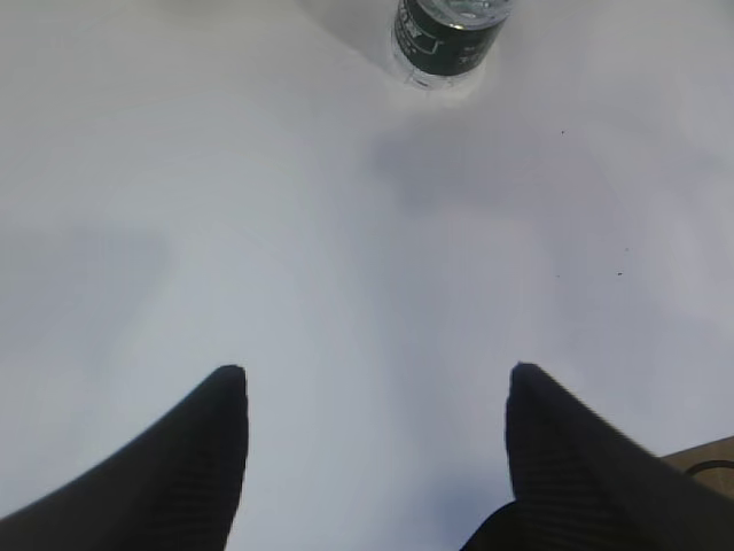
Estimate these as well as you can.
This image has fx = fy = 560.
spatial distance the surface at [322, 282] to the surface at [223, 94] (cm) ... 13.4
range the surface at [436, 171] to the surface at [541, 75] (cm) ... 9.9
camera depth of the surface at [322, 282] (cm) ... 34.8
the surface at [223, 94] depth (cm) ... 35.6
